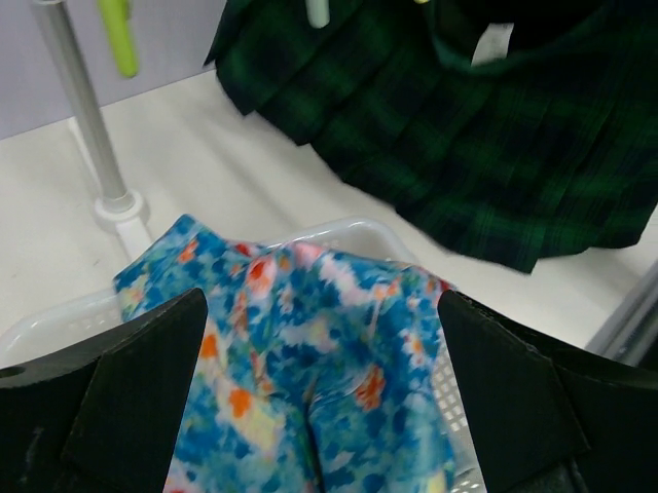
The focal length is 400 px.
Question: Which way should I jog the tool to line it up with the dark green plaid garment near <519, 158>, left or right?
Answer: Right

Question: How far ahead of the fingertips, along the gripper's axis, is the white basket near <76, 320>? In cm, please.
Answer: ~8 centimeters

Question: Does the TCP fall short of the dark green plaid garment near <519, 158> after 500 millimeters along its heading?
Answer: Nope

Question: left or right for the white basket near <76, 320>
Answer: Left

